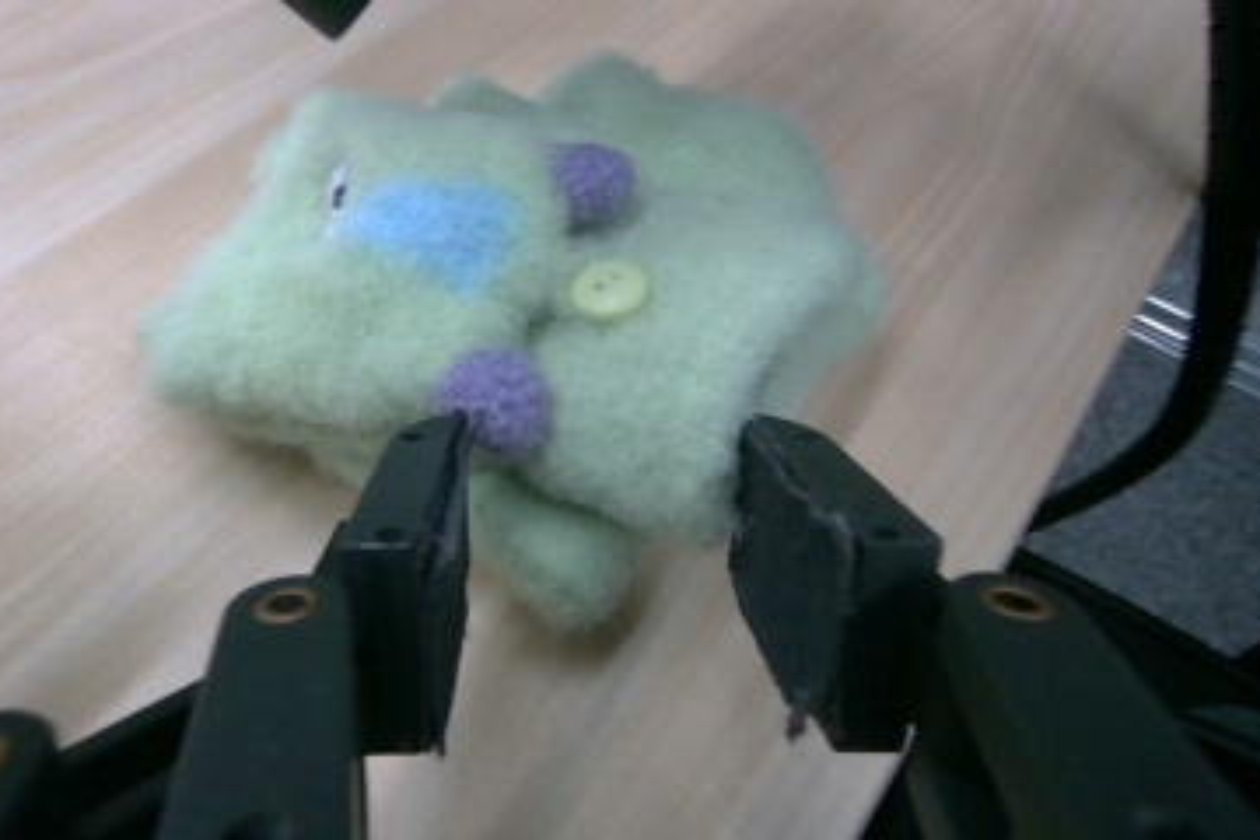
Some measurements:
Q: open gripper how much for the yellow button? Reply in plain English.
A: That'd be about 11mm.
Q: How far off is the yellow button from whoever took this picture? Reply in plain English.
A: The depth is 118mm.
